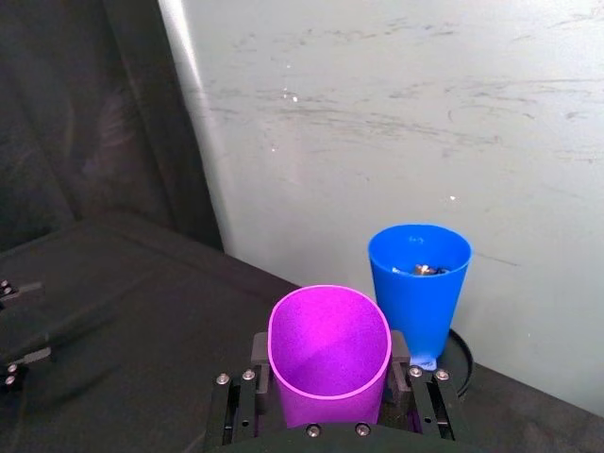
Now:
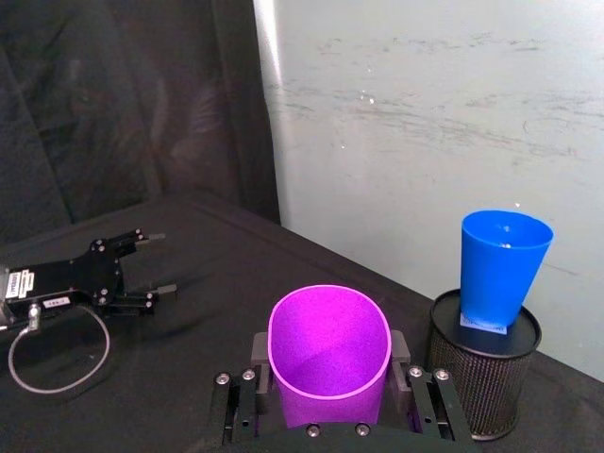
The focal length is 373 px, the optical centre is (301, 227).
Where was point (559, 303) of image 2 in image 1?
[503, 295]
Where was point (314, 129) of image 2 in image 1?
[242, 133]
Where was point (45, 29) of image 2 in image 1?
out of view
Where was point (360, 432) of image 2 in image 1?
on the gripper
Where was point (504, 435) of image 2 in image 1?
out of view
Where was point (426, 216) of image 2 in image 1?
[364, 216]
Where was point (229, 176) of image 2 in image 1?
[153, 191]
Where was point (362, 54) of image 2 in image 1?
[279, 49]
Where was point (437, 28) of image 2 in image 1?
[351, 16]
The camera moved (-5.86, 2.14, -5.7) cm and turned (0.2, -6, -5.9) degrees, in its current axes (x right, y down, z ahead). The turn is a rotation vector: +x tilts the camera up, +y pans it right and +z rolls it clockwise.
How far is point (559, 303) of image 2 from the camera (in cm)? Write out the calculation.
In image 1: (503, 295)
Lens distortion: small
Without the rotation = (503, 295) rotated by (-0.2, 6, 5.9) degrees = (548, 325)
Disparity in y = 325 - 303 = 22 px
Pixels from centre = 325 - 227 = 98 px
Depth = (focal length * move down - pixels from centre * move ahead) / disparity = (373 * 2.14 - 98 * (-5.7)) / 22 = (798.22 - (-558.6)) / 22 = 1356.82 / 22 = 61.7 cm
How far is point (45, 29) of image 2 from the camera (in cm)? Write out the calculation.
In image 1: out of view, so can't triangulate
Depth: about 63.5 cm
